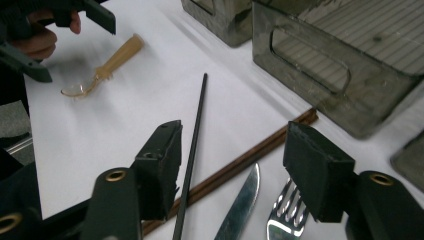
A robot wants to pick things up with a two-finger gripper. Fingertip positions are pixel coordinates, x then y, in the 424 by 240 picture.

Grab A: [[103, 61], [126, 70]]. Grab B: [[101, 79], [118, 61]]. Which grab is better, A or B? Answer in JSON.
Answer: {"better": "A", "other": "too_narrow"}

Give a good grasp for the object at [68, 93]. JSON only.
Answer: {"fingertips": [[101, 63], [127, 69]]}

